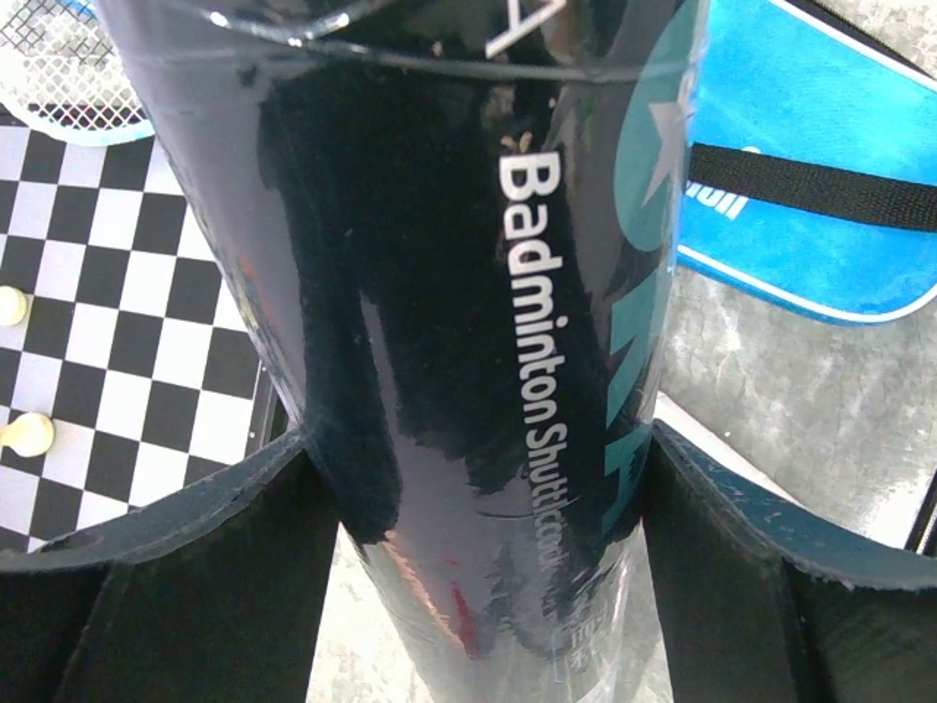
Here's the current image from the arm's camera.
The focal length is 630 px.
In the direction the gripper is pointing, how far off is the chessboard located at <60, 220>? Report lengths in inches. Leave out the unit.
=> 9.0
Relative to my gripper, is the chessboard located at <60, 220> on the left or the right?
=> left
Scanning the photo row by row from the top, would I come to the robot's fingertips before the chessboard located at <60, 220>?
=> no
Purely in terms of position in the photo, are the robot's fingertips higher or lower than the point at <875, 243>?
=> lower
